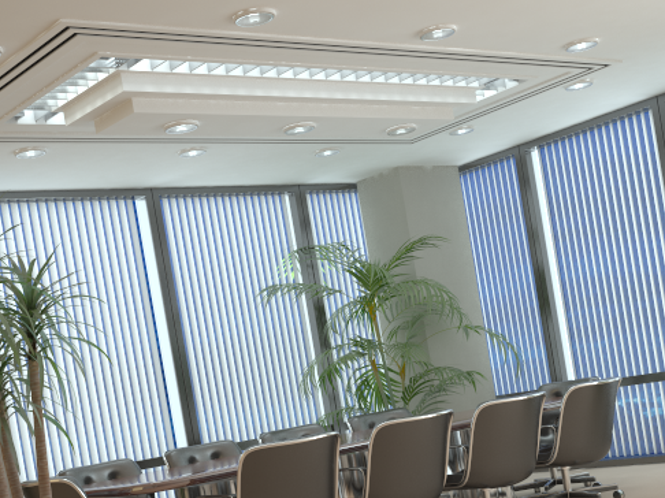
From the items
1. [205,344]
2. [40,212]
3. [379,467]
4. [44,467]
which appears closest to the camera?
[44,467]

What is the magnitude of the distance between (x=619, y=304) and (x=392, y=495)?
4670mm

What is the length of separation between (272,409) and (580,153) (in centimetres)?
359

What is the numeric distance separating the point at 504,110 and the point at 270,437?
10.5ft

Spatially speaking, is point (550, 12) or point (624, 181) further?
point (624, 181)

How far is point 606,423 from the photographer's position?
8.07 metres

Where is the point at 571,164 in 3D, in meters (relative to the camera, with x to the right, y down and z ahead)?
(2.14, -0.74, 11.08)

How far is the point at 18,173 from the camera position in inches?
355

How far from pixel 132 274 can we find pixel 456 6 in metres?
4.37

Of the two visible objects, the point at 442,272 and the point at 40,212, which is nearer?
the point at 40,212

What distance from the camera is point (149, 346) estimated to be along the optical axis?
33.6ft

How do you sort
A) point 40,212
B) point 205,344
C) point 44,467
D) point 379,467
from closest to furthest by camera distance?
point 44,467
point 379,467
point 40,212
point 205,344

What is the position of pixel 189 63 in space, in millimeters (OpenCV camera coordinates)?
(-836, -1066, 7266)

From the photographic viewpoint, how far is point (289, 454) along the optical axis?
20.6ft

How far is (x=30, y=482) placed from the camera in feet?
21.5

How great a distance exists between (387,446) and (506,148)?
17.4 feet

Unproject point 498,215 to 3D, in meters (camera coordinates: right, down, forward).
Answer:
(1.60, -0.31, 11.84)

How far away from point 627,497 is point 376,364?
10.3 ft

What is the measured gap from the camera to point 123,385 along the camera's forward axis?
9951 mm

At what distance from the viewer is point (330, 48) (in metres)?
7.23

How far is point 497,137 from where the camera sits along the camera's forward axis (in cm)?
1088

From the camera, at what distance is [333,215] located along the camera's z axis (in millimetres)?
11871

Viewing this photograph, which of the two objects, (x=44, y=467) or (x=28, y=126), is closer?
(x=44, y=467)
